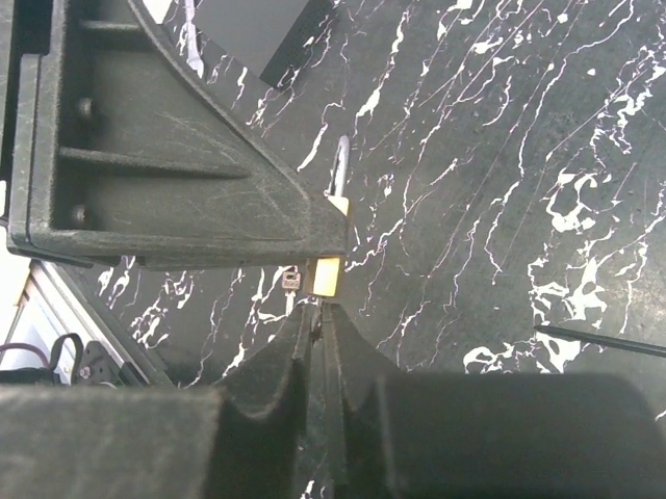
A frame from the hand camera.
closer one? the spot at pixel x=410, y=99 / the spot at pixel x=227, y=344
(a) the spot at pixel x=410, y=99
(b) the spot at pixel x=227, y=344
(a)
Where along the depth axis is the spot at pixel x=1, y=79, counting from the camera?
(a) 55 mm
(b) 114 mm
(b)
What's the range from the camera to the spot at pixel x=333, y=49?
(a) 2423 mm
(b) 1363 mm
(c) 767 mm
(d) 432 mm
(d)
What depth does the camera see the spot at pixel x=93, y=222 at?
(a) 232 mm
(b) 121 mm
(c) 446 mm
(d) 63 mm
(b)
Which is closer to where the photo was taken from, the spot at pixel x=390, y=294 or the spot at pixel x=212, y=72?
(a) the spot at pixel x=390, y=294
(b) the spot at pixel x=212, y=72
(a)
